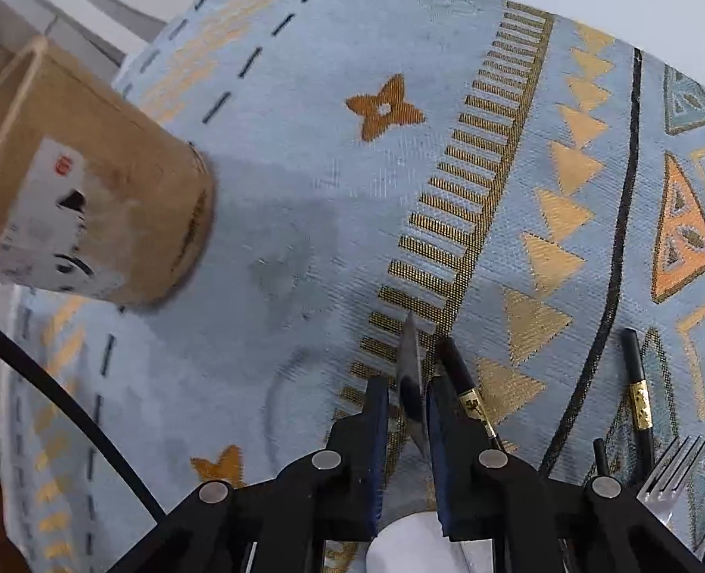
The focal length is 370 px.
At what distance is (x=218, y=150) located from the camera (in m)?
0.185

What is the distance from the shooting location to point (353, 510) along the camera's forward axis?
0.064 metres

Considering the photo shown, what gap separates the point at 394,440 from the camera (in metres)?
0.134

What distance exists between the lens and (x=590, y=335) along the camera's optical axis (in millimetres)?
119

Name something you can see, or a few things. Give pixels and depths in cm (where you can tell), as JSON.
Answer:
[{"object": "cup", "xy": [70, 195]}, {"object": "fork", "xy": [671, 469]}, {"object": "metal spoon", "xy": [411, 380], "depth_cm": 12.7}]

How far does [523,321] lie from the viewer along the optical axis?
5.01 inches

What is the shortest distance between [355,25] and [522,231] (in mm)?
164

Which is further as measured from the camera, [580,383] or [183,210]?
[183,210]

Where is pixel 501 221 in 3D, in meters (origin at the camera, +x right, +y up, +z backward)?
(0.060, 0.027, -0.139)

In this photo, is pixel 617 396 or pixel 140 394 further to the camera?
pixel 140 394

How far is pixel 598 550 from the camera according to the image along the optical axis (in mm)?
41

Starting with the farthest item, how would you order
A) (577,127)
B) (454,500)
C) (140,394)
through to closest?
1. (140,394)
2. (577,127)
3. (454,500)

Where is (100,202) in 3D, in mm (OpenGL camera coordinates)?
(-93, 31, -108)

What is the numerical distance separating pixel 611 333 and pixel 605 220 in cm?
5.1

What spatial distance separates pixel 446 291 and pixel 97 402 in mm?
215

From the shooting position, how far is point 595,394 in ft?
0.377

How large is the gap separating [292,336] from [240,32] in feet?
0.723

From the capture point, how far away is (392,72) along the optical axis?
0.559ft
